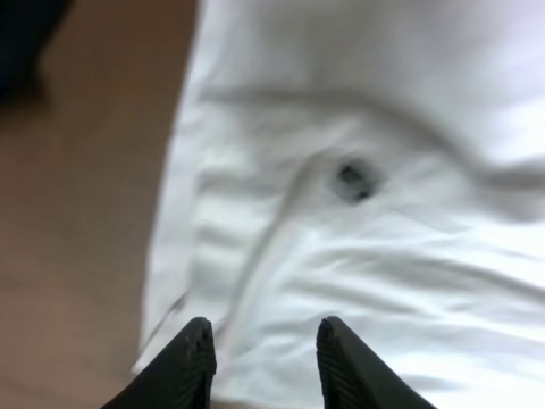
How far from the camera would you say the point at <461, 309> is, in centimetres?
18.3 cm
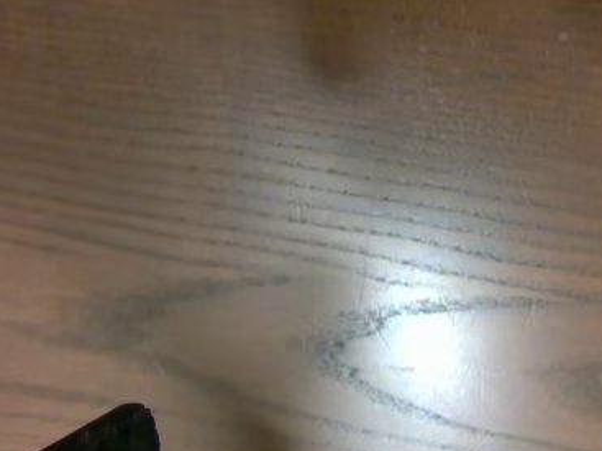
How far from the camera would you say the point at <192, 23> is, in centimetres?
18.4 cm
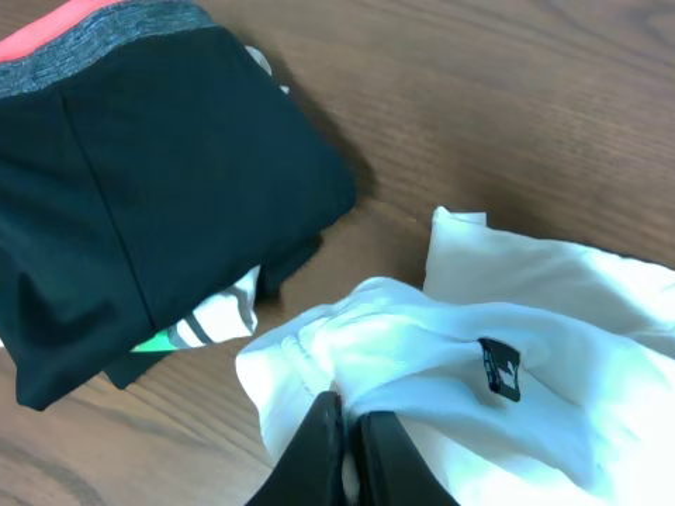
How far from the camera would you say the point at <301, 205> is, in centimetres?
25.8 cm
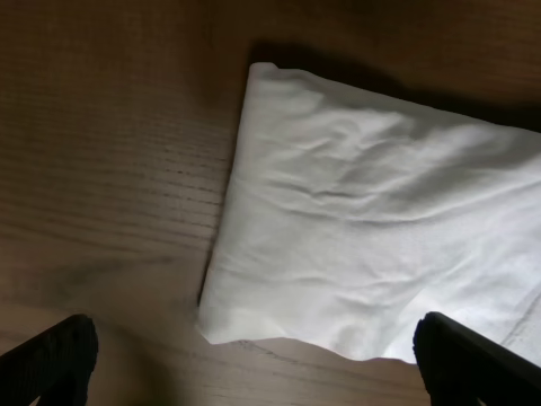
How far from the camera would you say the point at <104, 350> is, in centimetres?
23.6 cm
